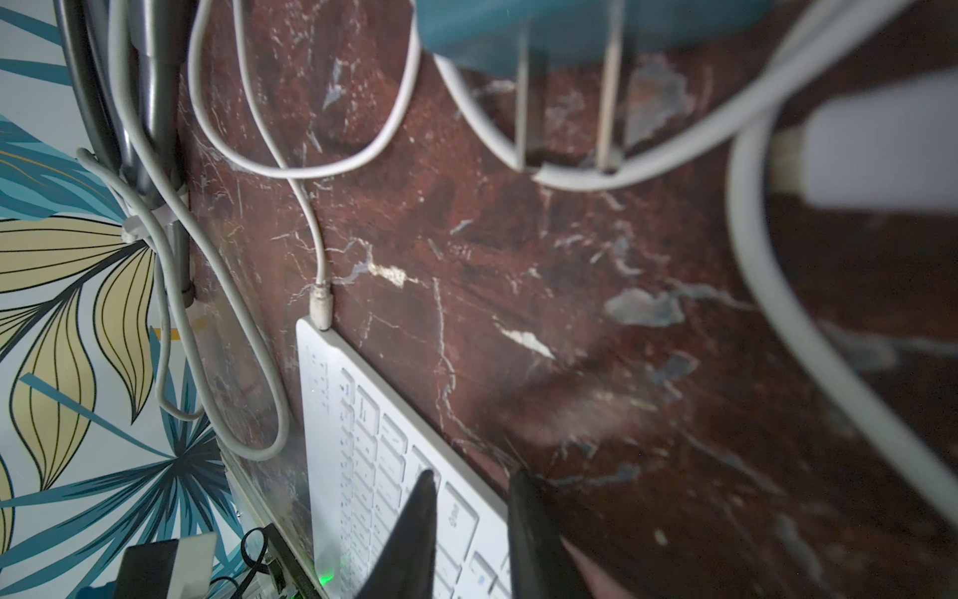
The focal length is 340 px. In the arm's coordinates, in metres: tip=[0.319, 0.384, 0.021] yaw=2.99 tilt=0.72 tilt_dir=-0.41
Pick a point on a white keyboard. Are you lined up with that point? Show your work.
White keyboard: at (370, 442)
Spot straight below the gripper: (492, 466)
Offset right in the image: about -0.060 m
Offset up in the image: about -0.021 m (measured in the arm's xy plane; from this camera angle, the point appears above the landing spot)
Image right, in the arm's axes = (cos(yaw), sin(yaw)) = (cos(2.99), sin(2.99)) = (-0.989, 0.151)
Image up, in the arm's axes = (-sin(yaw), cos(yaw)) = (-0.151, -0.989)
Move = offset right * image right + offset up * image up = -0.060 * (-0.989, 0.151) + (-0.021) * (-0.151, -0.989) = (0.063, 0.012) m
New position = tip + move = (0.319, 0.384) + (0.063, 0.012) = (0.382, 0.396) m
Distance to move = sqrt(0.063^2 + 0.012^2) = 0.064 m
Lined up (within 0.02 m)? 0.064 >= 0.02, so no
